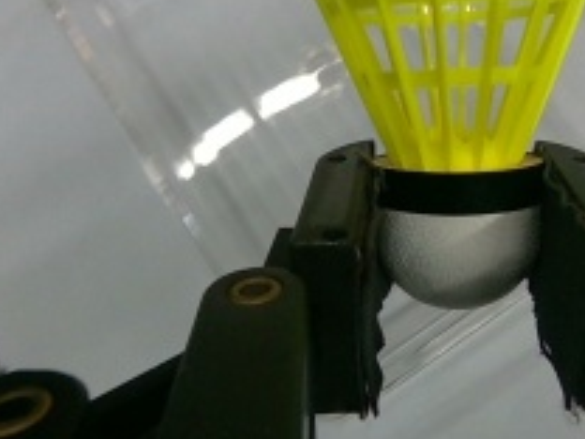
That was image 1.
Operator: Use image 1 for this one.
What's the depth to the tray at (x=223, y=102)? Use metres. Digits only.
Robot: 0.292
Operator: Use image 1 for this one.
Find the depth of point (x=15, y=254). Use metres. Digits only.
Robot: 0.302
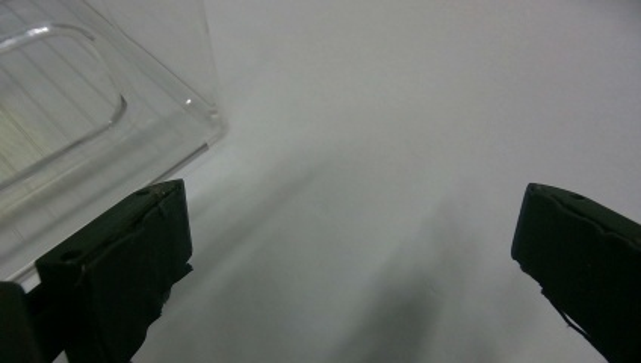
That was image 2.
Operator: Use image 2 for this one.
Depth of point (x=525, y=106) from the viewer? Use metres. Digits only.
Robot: 0.174
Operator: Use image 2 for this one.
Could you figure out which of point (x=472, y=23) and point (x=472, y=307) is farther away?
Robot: point (x=472, y=23)
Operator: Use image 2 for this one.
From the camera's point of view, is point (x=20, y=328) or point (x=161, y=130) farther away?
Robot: point (x=161, y=130)
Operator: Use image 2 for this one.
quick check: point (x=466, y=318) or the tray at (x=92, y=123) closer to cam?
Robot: point (x=466, y=318)
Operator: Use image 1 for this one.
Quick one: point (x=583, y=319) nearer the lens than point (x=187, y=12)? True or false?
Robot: true
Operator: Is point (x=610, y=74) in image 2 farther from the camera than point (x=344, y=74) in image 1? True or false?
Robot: false
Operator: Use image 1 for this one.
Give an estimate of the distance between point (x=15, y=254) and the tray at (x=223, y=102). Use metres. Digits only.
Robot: 0.116
